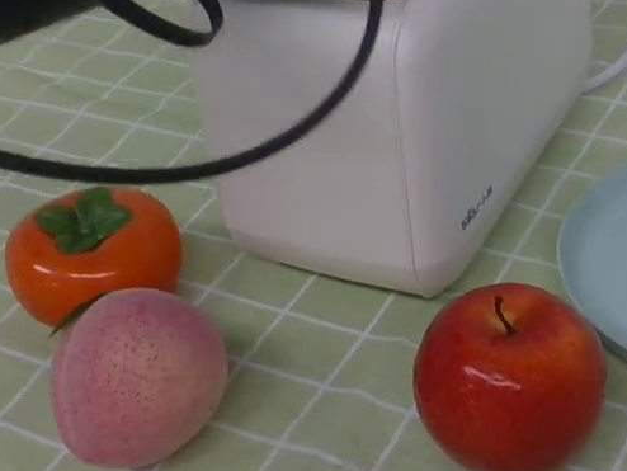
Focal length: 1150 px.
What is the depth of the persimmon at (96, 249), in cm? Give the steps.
Actual size: about 8.9 cm
Opposite edges: (8, 278), (177, 224)
Size in pixels = sqrt((177 - 8)^2 + (278 - 224)^2) = 177 px
Distance = focal length * actual size / size in pixels = 1150 * 8.9 / 177 = 57.8 cm
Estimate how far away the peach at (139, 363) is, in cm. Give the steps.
Actual size: about 7.9 cm
Opposite edges: (139, 288), (139, 467)
Size in pixels = 467 - 288 = 179 px
Distance = focal length * actual size / size in pixels = 1150 * 7.9 / 179 = 50.8 cm
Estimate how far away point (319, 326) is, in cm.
58.9
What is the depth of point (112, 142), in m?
0.761
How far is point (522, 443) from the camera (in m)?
0.454
